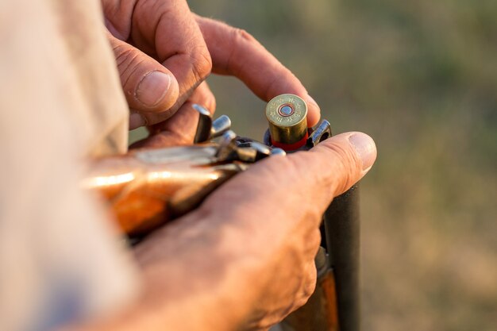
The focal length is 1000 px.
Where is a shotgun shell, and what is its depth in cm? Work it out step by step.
Location: (287, 121)
Edge pixels: (284, 94), (290, 150)
Size in pixels = sqrt((290 - 284)^2 + (150 - 94)^2) = 56 px
Real size: about 2.9 cm
Depth = focal length * real size / size in pixels = 1000 * 2.9 / 56 = 51.8 cm
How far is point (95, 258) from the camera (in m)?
0.353
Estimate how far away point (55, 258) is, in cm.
34.9
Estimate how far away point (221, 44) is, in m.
0.675
